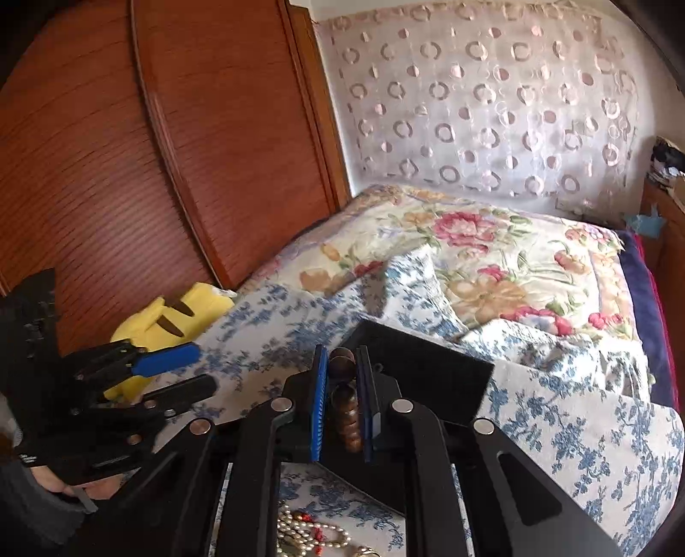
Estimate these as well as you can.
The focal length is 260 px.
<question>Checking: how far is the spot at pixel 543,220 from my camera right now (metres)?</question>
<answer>0.884 m</answer>
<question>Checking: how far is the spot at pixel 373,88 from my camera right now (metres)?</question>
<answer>1.587 m</answer>
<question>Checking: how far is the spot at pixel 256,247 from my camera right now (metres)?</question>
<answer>1.012 m</answer>
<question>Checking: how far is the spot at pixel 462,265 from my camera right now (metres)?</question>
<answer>0.797 m</answer>
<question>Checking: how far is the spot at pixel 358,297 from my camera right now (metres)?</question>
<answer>0.720 m</answer>
